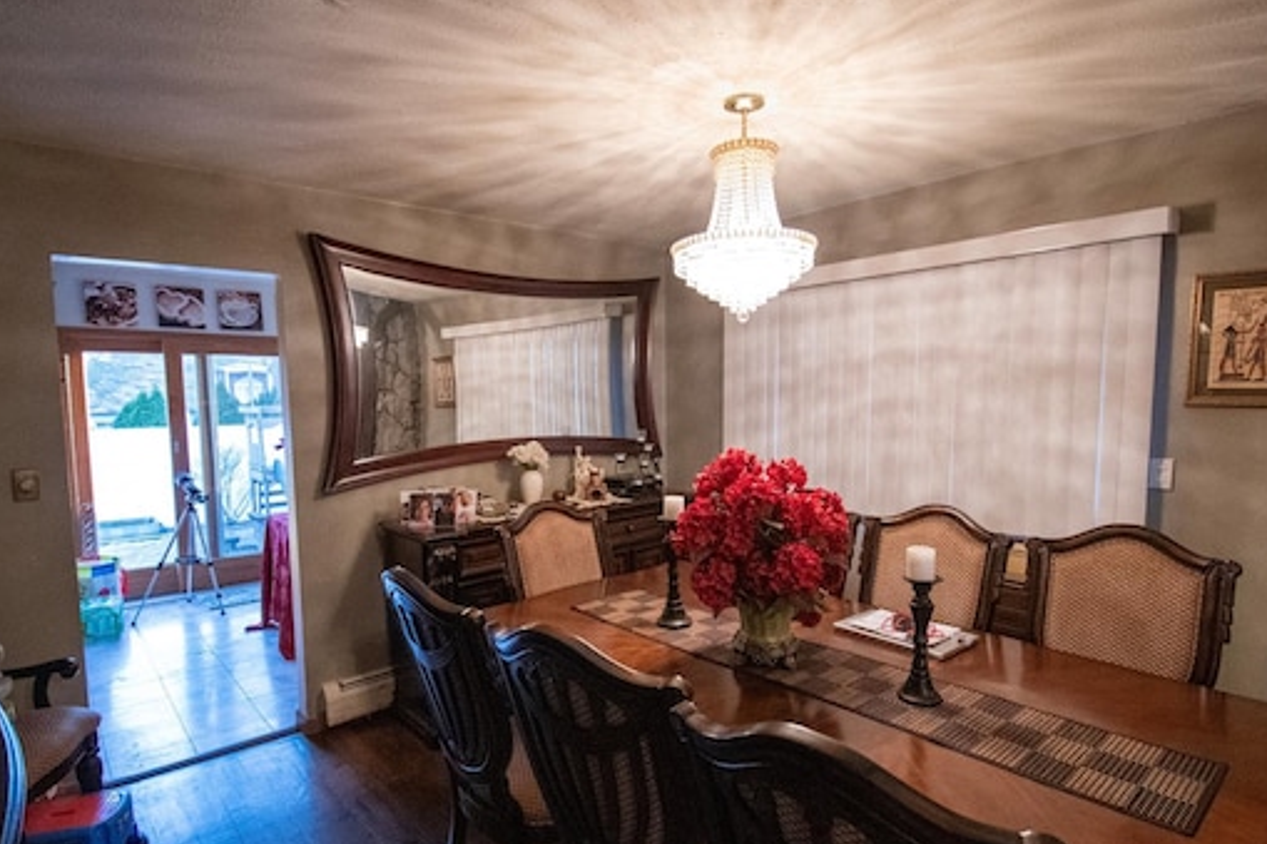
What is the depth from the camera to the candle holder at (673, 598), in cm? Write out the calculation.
Edges: (667, 528), (684, 629)
True size across the line of sight ≈ 32.5 cm
Size in pixels = √((684 - 667)² + (629 - 528)²) = 102 px
Focal length ≈ 710 px
Depth = focal length · true size / size in pixels = 710 · 32.5 / 102 = 226.2 cm
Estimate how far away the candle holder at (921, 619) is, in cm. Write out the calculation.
Edges: (920, 581), (919, 707)
True size across the line of sight ≈ 29.0 cm
Size in pixels = √((920 - 919)² + (707 - 581)²) = 126 px
Depth = focal length · true size / size in pixels = 710 · 29.0 / 126 = 163.4 cm
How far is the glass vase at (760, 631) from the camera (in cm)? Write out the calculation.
Edges: (776, 602), (776, 668)
True size across the line of sight ≈ 17.3 cm
Size in pixels = 668 - 602 = 66 px
Depth = focal length · true size / size in pixels = 710 · 17.3 / 66 = 186.1 cm
